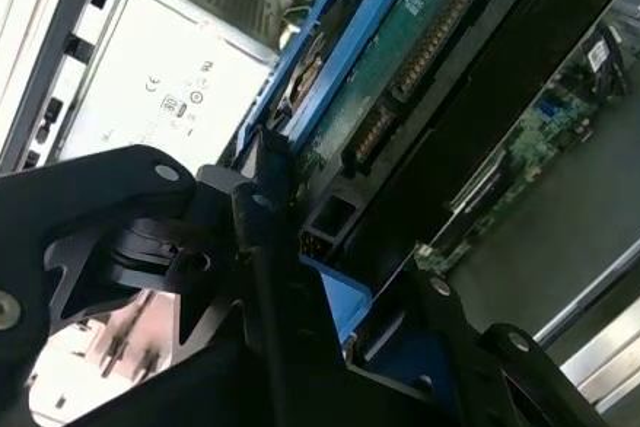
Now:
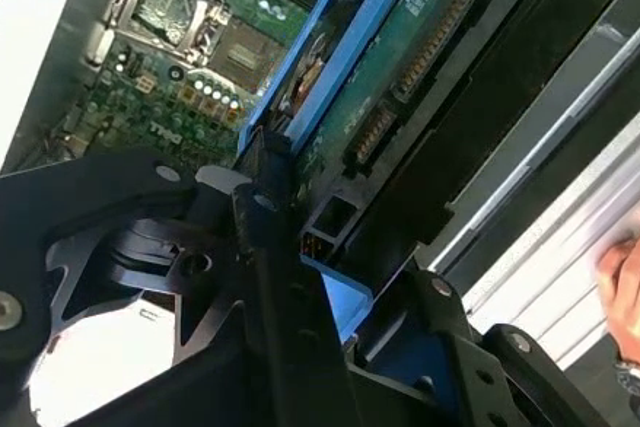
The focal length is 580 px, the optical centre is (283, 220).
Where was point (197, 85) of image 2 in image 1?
hidden
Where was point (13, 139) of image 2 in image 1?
hidden
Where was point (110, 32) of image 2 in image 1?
hidden
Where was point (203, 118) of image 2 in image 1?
hidden
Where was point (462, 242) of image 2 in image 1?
[606, 281]
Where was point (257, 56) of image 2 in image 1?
hidden
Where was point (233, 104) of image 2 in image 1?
hidden
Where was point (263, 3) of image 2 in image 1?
hidden
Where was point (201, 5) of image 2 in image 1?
hidden
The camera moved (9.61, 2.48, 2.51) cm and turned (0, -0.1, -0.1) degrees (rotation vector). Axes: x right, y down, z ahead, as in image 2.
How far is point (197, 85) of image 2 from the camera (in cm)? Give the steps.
In image 1: hidden, so can't triangulate
Depth by eye ~ 42.3 cm
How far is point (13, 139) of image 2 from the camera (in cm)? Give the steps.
In image 1: hidden, so can't triangulate
Depth by eye ~ 30.3 cm
